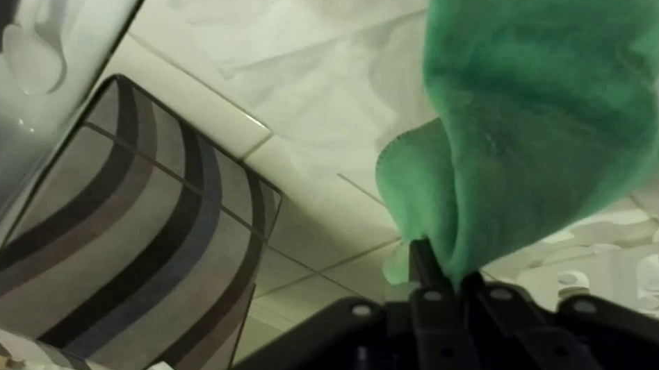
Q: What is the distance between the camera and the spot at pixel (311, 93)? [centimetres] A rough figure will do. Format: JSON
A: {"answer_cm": 24}
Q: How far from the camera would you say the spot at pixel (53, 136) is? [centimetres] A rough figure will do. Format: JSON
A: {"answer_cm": 34}
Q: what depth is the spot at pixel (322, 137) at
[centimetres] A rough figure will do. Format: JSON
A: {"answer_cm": 27}
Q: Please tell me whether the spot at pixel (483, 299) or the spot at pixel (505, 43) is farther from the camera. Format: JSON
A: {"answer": "spot at pixel (505, 43)"}
